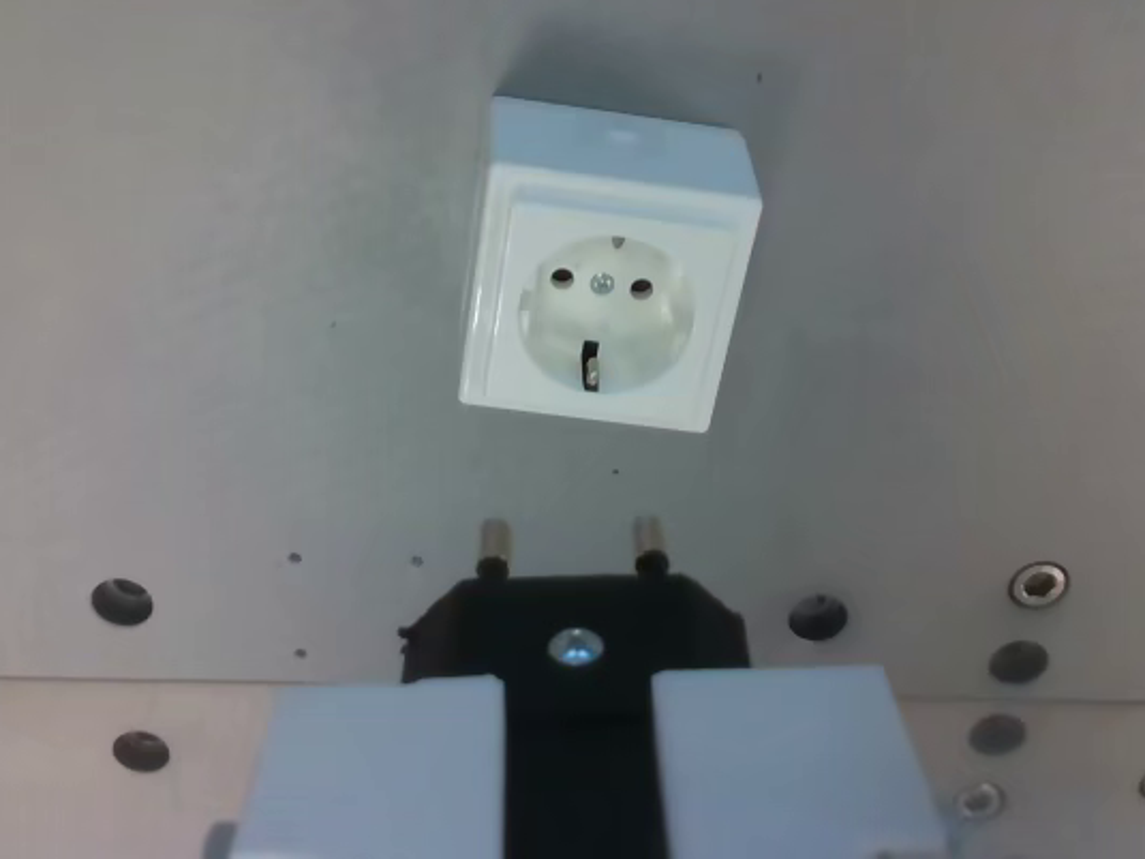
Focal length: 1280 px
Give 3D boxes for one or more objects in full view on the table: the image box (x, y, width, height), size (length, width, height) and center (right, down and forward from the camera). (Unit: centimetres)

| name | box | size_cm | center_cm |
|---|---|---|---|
| white power socket | [460, 99, 302, 332] | [6.3, 6.1, 4.7] | [0.6, -4.2, 31.0] |

